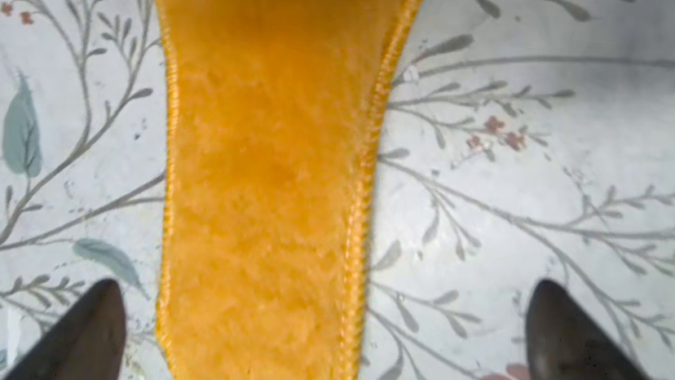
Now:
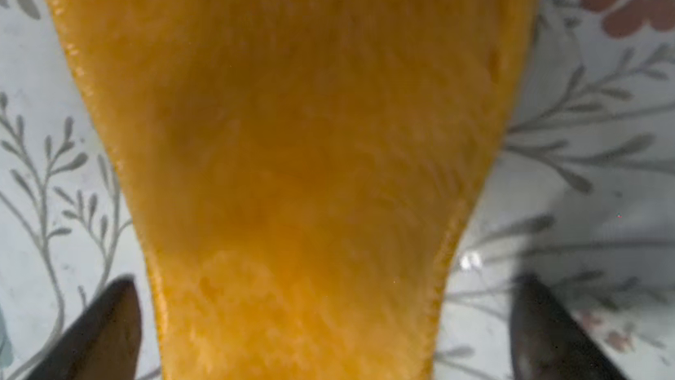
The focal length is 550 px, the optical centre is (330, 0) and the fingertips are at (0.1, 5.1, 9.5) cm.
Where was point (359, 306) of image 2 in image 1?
[326, 87]
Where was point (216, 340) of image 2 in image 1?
[215, 124]
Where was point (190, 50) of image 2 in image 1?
out of view
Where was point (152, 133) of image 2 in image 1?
out of view
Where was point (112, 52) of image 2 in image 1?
out of view
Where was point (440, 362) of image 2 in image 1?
[383, 161]
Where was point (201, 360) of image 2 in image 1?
[201, 143]
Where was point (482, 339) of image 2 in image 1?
[415, 141]
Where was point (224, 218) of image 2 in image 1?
[232, 18]
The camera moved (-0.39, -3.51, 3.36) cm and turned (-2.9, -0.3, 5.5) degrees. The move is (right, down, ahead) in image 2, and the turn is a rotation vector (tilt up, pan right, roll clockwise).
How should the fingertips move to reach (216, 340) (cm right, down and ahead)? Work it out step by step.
In image 1: (215, 124)
Lens distortion: small
Corrected for the turn = (215, 124) rotated by (2.9, 0.3, -5.5) degrees = (230, 105)
Parallax in y = 105 - 340 = -235 px
Pixels from centre = 105 - 0 = 105 px
Depth = (focal length · move down - pixels from centre · move ahead) / parallax = (550 · (-3.51) - 105 · 3.36) / (-235) = (-1930.5 - 352.8) / (-235) = -2283.3 / (-235) = 9.7 cm
Right of the camera ≈ -2.0 cm
Down from the camera ≈ 5.6 cm
Offset = (right, down, depth) - fingertips = (-2.0, 5.6, 9.7) - (0.1, 5.1, 9.5) = (-2.1, 0.5, 0.2) cm
Between the fingers? maybe
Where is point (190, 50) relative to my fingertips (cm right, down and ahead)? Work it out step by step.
In image 1: out of view, so can't triangulate
Estimated depth ≈ 9.1 cm
Right of the camera = (x - centre x) · depth / focal length = (190 - 330) · 9.1 / 550 = -2.3 cm
Down from the camera = (y - centre y) · depth / focal length = (50 - 0) · 9.1 / 550 = 0.8 cm
Offset = (right, down, depth) - fingertips = (-2.3, 0.8, 9.1) - (0.1, 5.1, 9.5) = (-2.4, -4.3, -0.4) cm
Between the fingers? no
